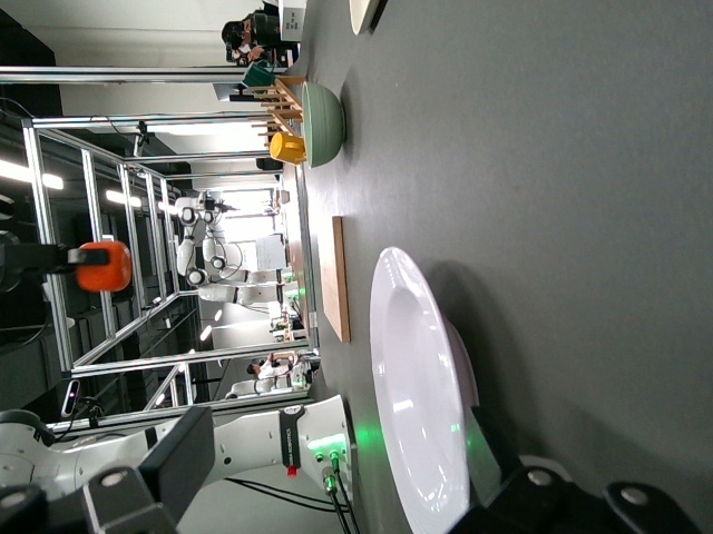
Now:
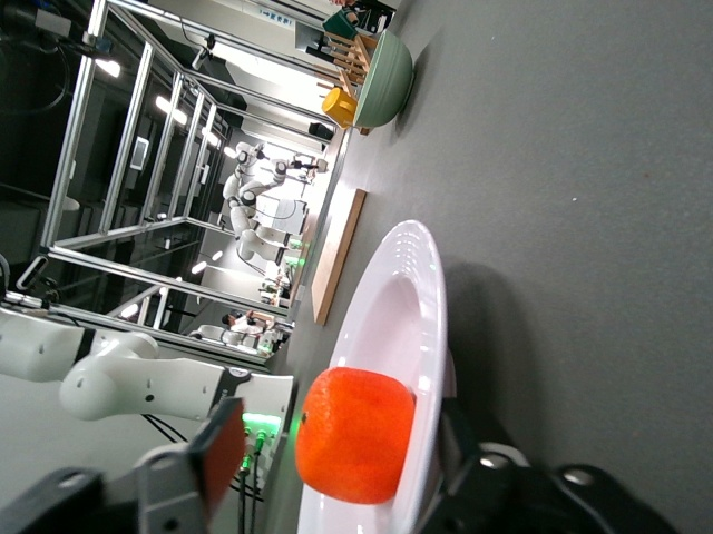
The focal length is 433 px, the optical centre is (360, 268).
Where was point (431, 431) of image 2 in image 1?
[454, 379]
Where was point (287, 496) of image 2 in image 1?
[378, 492]
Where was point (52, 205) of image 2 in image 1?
[58, 329]
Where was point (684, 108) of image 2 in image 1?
[519, 147]
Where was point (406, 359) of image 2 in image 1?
[426, 343]
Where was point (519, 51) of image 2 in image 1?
[419, 99]
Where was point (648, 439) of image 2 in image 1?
[561, 336]
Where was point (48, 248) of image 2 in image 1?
[70, 371]
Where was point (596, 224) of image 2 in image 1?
[503, 221]
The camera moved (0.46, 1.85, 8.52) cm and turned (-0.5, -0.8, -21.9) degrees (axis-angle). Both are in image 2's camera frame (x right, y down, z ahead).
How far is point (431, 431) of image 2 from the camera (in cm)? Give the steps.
Same point in image 1: (454, 379)
Lens distortion: small
Corrected for the turn = (454, 379) rotated by (0.5, 0.8, 21.9) degrees = (412, 403)
Parallax in y = 403 - 431 = -28 px
Pixels from centre = 403 - 268 = 135 px
Depth = (focal length * move down - pixels from centre * move ahead) / parallax = (433 * 1.85 - 135 * 8.52) / (-28) = (801.05 - 1150.2) / (-28) = -349.15 / (-28) = 12.5 cm
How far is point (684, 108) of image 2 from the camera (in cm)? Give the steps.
Same point in image 1: (519, 147)
Lens distortion: small
Corrected for the turn = (519, 147) rotated by (0.5, 0.8, 21.9) degrees = (561, 212)
Parallax in x = 561 - 684 = -123 px
Pixels from centre = 561 - 360 = 201 px
Depth = (focal length * move right - pixels from centre * move ahead) / parallax = (433 * 0.46 - 201 * 8.52) / (-123) = (199.18 - 1712.52) / (-123) = -1513.34 / (-123) = 12.3 cm
